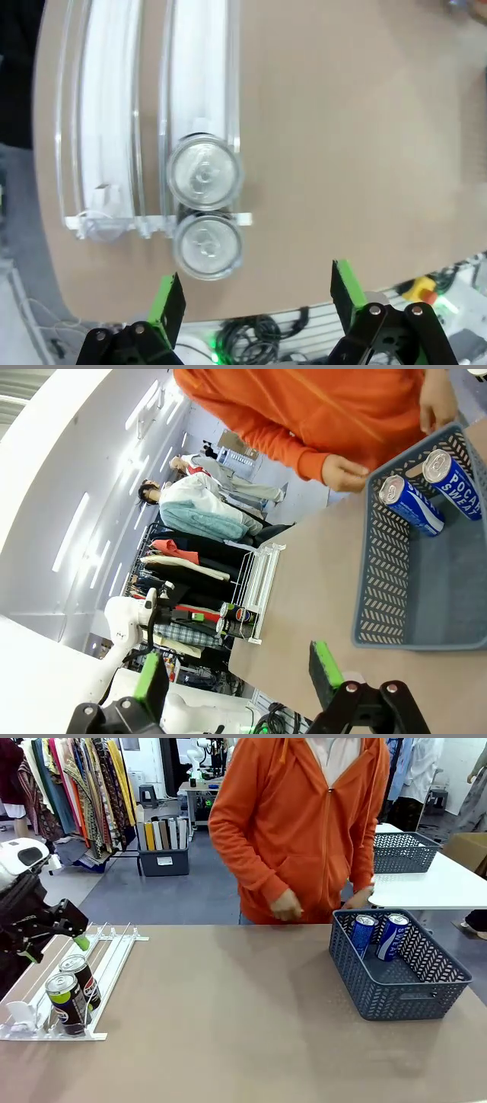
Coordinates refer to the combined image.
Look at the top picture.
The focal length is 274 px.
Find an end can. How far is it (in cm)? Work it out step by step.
Position in the image: (207, 243)
Opposite edges: (173, 247), (241, 247)
Size in the image = 241 − 173 = 68 px
Actual size ≈ 5.3 cm
Depth = focal length × actual size / size in the image = 274 × 5.3 / 68 = 21.4 cm
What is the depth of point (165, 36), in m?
0.292
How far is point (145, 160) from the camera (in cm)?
31.9
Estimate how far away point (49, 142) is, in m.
0.287
